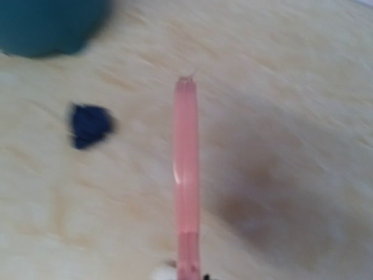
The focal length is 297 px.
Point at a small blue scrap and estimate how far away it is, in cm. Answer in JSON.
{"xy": [90, 124], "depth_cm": 32.5}
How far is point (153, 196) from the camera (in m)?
0.286
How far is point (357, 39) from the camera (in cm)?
37.9
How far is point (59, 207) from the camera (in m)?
0.286
